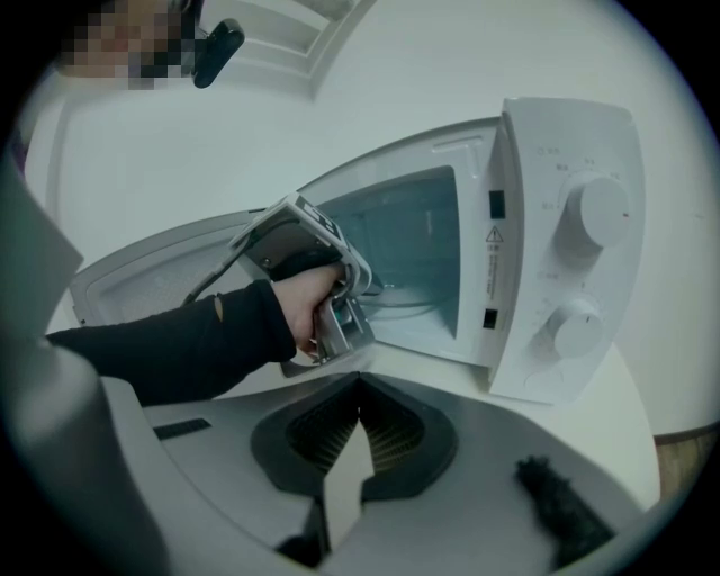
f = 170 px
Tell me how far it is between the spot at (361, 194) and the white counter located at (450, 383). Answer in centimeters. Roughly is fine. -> My estimate is 24 centimeters.
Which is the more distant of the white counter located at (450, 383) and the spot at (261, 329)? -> The white counter located at (450, 383) sits farther back.
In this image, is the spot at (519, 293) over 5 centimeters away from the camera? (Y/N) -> Y
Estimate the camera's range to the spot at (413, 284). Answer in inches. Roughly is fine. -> I'd say 14 inches.
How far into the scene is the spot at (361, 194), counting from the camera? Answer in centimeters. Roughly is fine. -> The spot at (361, 194) sits about 18 centimeters away.
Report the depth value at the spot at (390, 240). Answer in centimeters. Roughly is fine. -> I'd say 46 centimeters.
